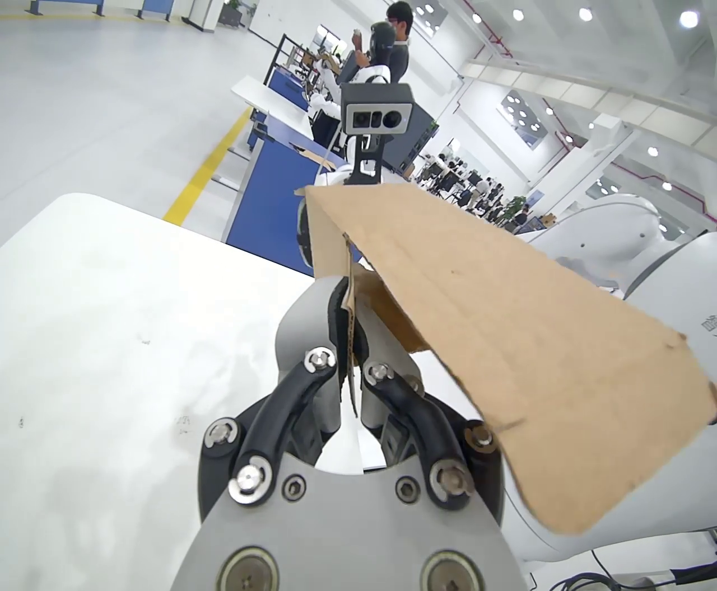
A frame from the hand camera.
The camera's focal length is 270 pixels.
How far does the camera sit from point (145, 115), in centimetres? About 205.8 cm
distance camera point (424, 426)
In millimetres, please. About 71 mm
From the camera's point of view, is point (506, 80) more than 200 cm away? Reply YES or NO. YES
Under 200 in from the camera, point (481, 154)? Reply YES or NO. NO
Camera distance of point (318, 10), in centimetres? About 518.5 cm
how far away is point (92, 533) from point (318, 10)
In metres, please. About 8.048 m
